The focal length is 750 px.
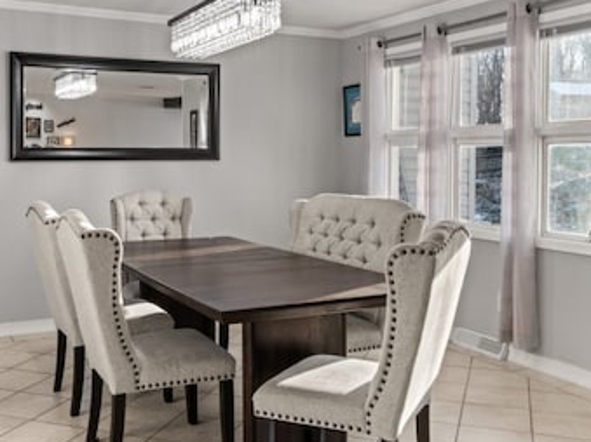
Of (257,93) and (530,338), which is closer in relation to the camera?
(530,338)

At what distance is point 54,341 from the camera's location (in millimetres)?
5127

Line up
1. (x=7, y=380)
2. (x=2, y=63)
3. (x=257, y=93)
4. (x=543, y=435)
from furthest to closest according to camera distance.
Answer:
(x=257, y=93)
(x=2, y=63)
(x=7, y=380)
(x=543, y=435)

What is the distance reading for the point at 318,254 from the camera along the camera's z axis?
4.48 metres

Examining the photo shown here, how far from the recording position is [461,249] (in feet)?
8.45

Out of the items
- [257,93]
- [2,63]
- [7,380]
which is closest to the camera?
[7,380]

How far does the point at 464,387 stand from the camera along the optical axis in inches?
170

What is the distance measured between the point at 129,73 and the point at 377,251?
2.65 meters

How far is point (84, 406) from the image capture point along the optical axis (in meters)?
3.84

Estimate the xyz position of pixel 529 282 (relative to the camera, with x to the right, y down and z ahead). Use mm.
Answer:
(1384, 361, 4563)

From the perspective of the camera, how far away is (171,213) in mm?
5185

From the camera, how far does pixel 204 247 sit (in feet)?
14.5

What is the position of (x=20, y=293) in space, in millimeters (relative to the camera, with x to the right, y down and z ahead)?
(-1977, 518, 5285)

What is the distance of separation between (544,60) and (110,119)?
3.06m

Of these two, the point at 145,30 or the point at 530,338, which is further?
the point at 145,30

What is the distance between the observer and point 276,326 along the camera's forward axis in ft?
10.1

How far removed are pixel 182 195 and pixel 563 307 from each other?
9.50 feet

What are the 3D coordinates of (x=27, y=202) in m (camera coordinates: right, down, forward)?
(-1.92, -0.13, 5.23)

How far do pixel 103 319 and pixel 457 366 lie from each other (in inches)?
103

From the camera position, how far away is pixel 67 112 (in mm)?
5323

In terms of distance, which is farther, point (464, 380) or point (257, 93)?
point (257, 93)

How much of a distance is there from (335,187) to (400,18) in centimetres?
162

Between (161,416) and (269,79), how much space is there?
3.31 m
